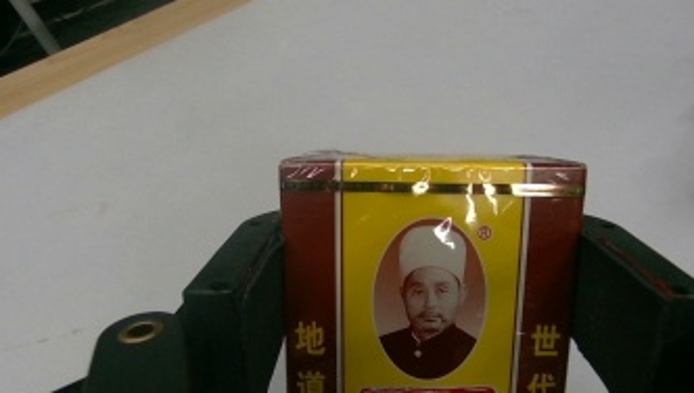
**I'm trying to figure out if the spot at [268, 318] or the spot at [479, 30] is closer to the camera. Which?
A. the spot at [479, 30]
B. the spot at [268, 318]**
B. the spot at [268, 318]

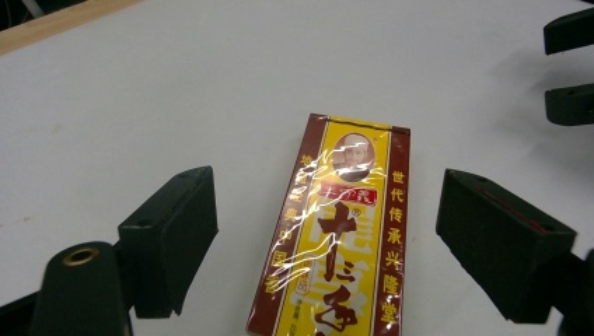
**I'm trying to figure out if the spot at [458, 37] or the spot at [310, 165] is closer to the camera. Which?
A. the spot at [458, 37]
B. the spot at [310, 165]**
B. the spot at [310, 165]

